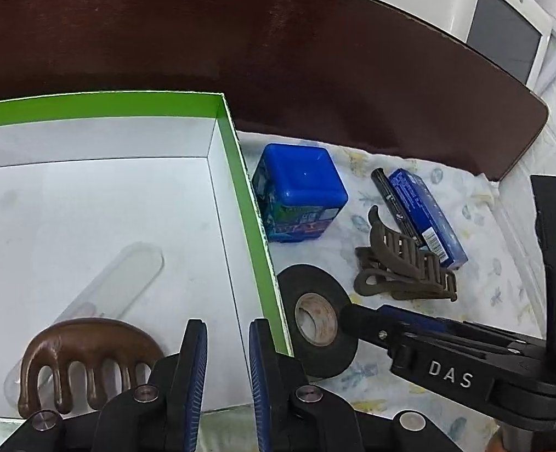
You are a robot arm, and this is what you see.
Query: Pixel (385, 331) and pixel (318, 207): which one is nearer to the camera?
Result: pixel (385, 331)
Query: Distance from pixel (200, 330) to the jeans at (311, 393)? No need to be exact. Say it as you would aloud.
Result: not visible
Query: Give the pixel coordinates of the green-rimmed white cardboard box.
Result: (243, 197)
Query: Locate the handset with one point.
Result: handset not found
